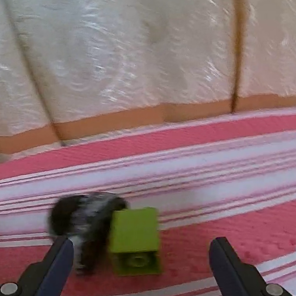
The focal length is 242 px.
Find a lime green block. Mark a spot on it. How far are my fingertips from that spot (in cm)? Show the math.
Where the fingertips would meet: at (141, 243), depth ≈ 12.9 cm
Lime green block: at (136, 241), depth ≈ 15.2 cm
Forward = object depth - fingertip depth = 15.2 - 12.9 = 2.3 cm
Right of the fingertips ≈ -0.4 cm
Down from the fingertips ≈ 0.5 cm
Distance = √(forward² + right² + down²) = √(2.3² + (-0.4)² + 0.5²) = 2.4 cm
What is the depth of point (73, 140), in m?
0.34
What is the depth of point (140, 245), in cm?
14.9
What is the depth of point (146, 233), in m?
0.16
